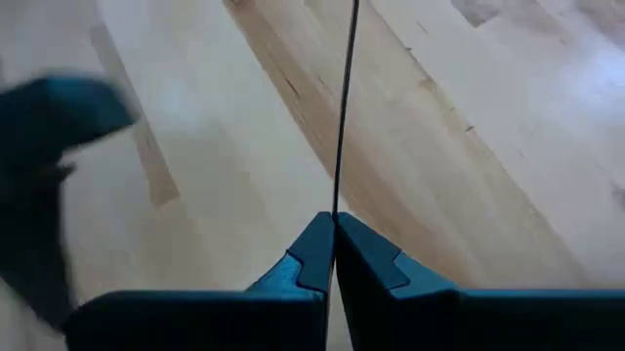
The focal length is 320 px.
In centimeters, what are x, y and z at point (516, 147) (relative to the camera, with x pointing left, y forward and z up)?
(-12.3, 18.9, 1.7)

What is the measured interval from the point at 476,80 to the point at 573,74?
5.8cm

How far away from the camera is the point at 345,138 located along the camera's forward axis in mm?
204

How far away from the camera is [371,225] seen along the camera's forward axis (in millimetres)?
188

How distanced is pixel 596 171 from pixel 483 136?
0.207ft

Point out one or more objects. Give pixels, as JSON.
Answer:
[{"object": "cable", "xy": [344, 107]}]

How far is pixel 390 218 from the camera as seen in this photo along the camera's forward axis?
0.617 feet

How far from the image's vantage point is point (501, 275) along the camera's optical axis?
17.3 cm

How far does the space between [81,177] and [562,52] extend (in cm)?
33.2

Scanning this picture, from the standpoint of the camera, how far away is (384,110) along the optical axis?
8.07 inches

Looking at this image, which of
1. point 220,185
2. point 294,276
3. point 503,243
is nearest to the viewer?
point 294,276

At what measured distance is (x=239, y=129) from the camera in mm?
214

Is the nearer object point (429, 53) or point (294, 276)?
point (294, 276)

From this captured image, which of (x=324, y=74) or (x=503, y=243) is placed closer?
(x=503, y=243)

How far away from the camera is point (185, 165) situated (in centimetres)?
21.3

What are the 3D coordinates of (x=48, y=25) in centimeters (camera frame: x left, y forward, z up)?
(21.7, 25.8, 12.4)

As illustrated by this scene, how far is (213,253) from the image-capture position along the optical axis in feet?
0.64

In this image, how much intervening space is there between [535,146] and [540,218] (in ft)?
0.14
